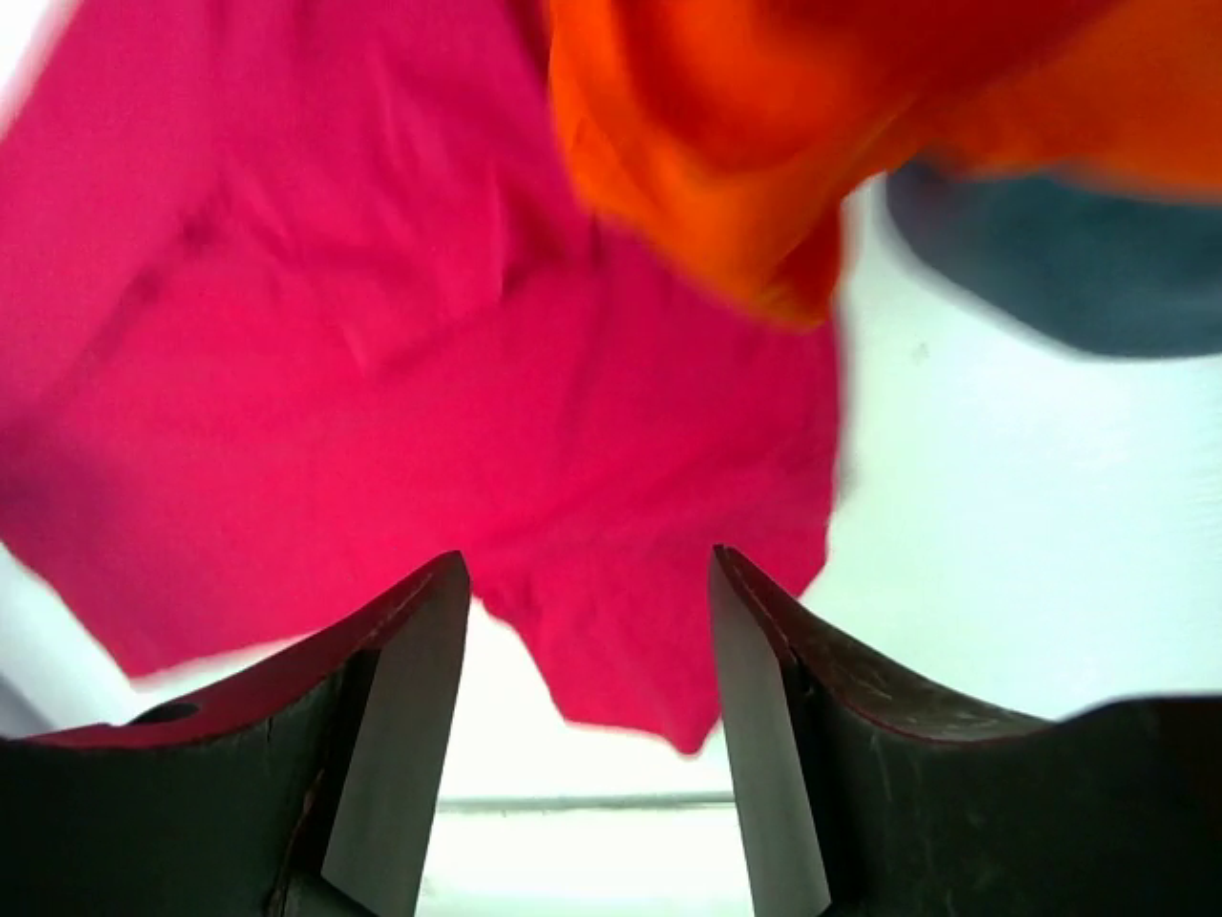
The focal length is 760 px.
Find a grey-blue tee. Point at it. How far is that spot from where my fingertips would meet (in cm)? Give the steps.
Where the fingertips would meet: at (588, 561), depth ≈ 14.9 cm
Grey-blue tee: at (1070, 249), depth ≈ 24.9 cm
Ahead = object depth − fingertip depth = 24.9 − 14.9 = 10.0 cm
Right of the fingertips ≈ 15.7 cm
Down from the fingertips ≈ -9.1 cm
Distance = √(ahead² + right² + down²) = √(10.0² + 15.7² + (-9.1)²) = 20.7 cm
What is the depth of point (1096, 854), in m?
0.04
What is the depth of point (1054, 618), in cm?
32.9
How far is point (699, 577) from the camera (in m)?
0.38
